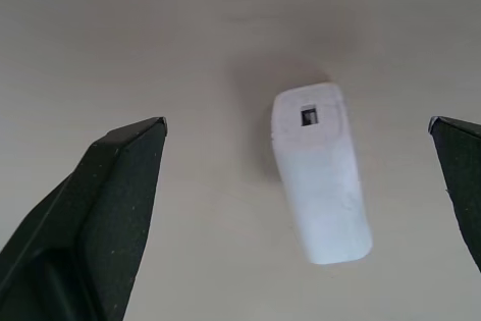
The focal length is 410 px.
Query: Does the charger have a width larger than 10 millimetres? (yes/no)
Result: yes
Query: Report the longest visible dimension of the charger.
Result: 60 millimetres
Query: From this vantage point, how far off is the charger?
Result: 116 millimetres
